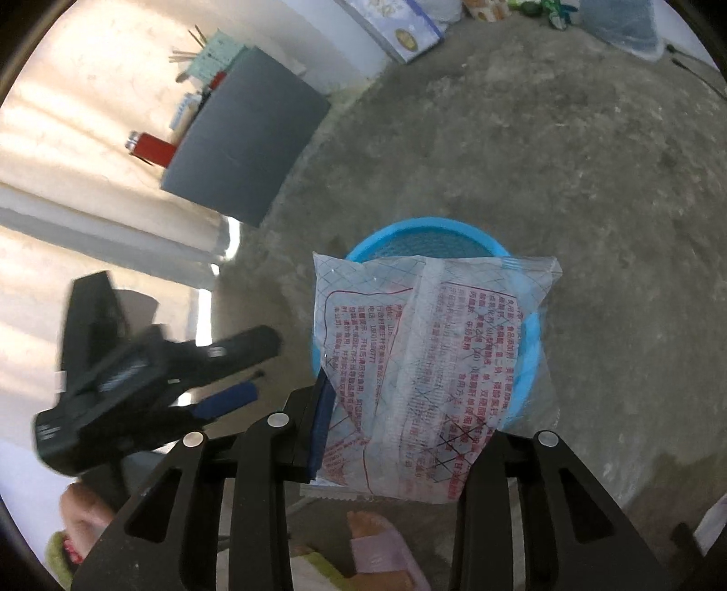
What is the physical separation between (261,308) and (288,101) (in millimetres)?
688

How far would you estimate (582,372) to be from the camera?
12.38 inches

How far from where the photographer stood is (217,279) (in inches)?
40.13

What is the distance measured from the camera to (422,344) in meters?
0.086

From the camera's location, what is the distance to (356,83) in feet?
2.673

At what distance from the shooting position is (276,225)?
2.737 feet

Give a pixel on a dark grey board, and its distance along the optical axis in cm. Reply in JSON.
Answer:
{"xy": [246, 137], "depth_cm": 71.7}

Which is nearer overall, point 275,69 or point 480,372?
point 480,372

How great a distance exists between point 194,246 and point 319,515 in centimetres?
100.2

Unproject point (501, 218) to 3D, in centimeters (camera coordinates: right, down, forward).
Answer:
(22.9, -14.2, 44.0)

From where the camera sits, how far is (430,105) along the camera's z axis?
0.595 metres

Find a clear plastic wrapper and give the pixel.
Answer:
[432,355]

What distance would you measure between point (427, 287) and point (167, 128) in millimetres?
1048

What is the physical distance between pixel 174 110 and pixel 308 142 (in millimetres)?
546

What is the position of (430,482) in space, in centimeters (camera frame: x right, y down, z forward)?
(1.8, 5.4, 6.9)

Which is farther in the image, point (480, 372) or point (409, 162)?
point (409, 162)

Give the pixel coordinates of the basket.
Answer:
(530, 359)

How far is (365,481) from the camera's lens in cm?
7.8

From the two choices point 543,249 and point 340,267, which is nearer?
point 340,267

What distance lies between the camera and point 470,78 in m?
0.538
